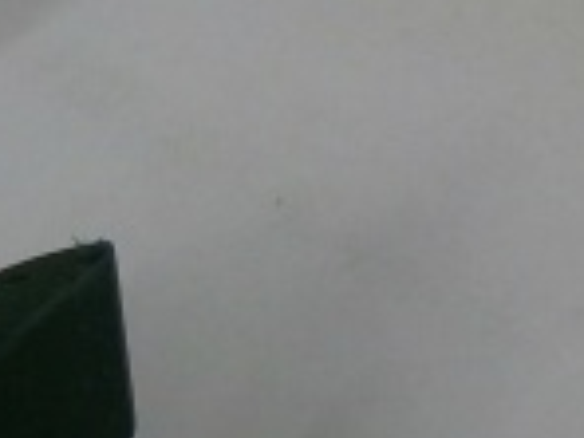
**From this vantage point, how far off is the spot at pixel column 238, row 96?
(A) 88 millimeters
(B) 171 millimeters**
B

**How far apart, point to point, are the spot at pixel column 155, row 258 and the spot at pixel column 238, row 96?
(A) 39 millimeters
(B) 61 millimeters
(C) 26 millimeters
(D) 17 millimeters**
A

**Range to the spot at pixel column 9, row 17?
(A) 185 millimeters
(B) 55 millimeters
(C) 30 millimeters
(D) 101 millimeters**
A

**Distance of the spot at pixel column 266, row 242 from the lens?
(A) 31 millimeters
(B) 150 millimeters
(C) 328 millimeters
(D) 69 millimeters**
B

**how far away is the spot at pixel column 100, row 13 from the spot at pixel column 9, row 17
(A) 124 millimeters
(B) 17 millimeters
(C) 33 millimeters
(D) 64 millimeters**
B

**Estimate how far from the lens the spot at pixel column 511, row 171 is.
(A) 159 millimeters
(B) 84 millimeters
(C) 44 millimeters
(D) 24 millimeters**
A

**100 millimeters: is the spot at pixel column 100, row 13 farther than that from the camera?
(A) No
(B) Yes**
B

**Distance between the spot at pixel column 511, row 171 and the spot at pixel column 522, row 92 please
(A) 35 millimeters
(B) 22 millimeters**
B

